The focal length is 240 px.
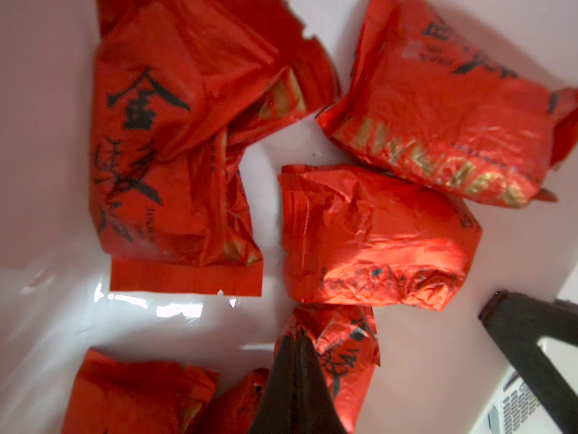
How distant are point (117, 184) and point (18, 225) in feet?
0.119

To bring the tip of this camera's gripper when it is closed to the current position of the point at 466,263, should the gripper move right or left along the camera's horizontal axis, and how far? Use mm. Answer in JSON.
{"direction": "right", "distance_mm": 65}

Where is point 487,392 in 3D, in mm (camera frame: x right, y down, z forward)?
(90, 74, 109)

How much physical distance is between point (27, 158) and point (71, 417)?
3.68 inches

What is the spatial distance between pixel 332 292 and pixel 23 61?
113mm

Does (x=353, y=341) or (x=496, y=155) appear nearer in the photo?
(x=496, y=155)

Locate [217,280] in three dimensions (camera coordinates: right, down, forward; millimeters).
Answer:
(-28, 24, 97)

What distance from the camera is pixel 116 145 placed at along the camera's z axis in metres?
0.069

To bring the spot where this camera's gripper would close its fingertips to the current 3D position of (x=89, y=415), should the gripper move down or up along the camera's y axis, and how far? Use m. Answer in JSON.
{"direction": "down", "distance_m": 0.024}

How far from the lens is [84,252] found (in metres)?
0.086

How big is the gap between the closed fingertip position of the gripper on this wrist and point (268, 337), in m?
0.034

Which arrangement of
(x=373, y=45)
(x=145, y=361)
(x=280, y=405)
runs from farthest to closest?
(x=145, y=361) → (x=373, y=45) → (x=280, y=405)

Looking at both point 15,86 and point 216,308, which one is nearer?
point 15,86

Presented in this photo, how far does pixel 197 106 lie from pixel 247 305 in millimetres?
84

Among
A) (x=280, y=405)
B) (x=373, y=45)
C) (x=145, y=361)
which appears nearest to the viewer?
(x=280, y=405)

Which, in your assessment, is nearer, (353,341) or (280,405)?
(280,405)

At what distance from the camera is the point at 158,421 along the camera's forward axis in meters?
0.102

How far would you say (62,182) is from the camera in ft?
0.254

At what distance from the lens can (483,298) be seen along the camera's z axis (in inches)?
4.26

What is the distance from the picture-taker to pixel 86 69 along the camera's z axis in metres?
0.070

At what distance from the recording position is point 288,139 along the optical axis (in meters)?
0.098

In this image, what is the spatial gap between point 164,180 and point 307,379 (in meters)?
0.070

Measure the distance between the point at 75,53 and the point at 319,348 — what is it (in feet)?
0.420

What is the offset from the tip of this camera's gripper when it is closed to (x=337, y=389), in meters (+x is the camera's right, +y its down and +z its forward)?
(0.020, 0.022, 0.011)

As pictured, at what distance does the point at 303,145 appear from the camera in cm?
10.1

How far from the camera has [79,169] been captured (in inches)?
3.06

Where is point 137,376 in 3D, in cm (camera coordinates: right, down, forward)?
(-6.6, 6.5, 10.7)
